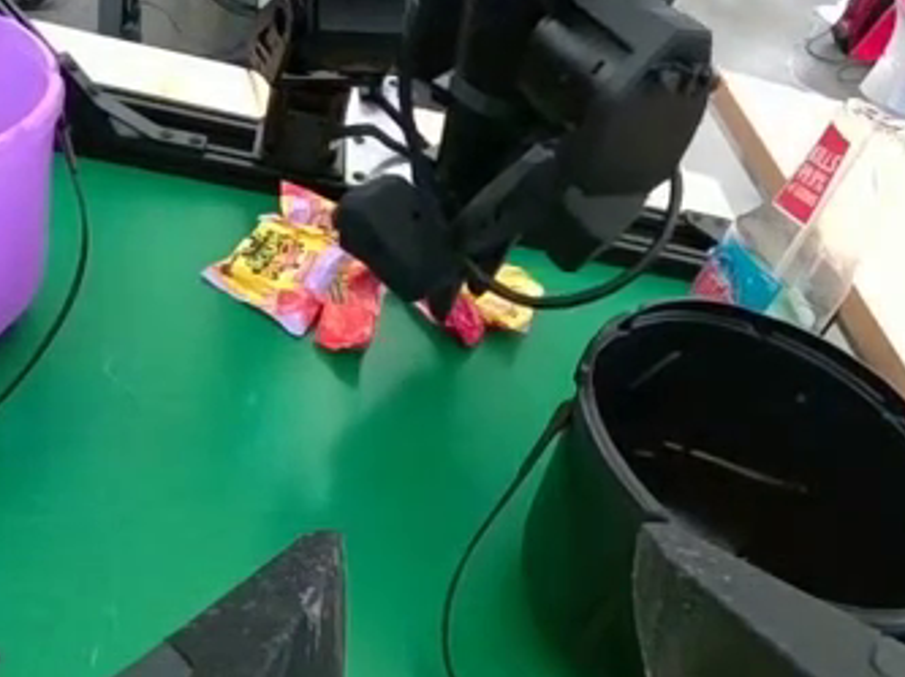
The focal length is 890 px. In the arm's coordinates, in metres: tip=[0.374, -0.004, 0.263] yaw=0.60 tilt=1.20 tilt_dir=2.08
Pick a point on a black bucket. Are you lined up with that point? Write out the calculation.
Black bucket: at (743, 436)
Going straight down, the gripper lands: below the picture
Gap right in the picture ≈ 0.216 m
Gap up in the picture ≈ 0.270 m
Picture right, in the arm's axes = (cos(yaw), sin(yaw)) = (cos(0.60), sin(0.60)) = (0.825, 0.565)
Picture up, in the arm's axes = (-sin(yaw), cos(yaw)) = (-0.565, 0.825)
Move = gap right · picture right + gap up · picture up = 0.216 · (0.825, 0.565) + 0.270 · (-0.565, 0.825) = (0.026, 0.345) m
Target = tip + move = (0.374, -0.004) + (0.026, 0.345) = (0.400, 0.341) m
Length of the move = √(0.026² + 0.345²) = 0.346 m
Lined up (within 0.02 m)? 0.346 ≥ 0.02, so no
